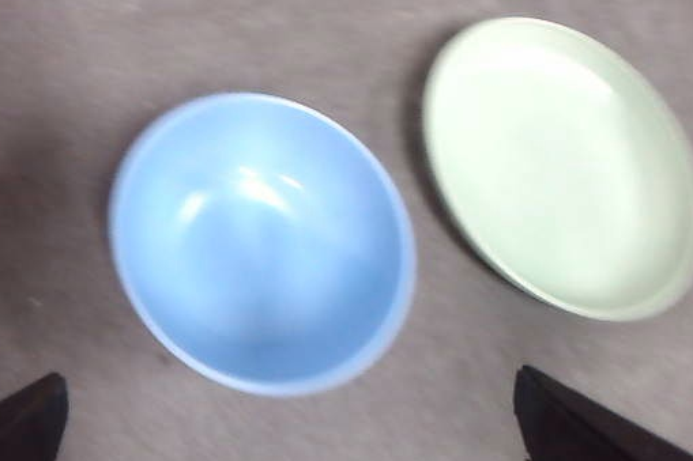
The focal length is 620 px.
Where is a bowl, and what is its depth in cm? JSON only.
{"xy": [263, 242], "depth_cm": 31.4}
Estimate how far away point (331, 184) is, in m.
0.314
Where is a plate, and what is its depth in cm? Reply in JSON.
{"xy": [562, 169], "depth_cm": 40.4}
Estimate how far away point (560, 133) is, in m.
0.414
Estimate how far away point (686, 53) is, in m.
0.494
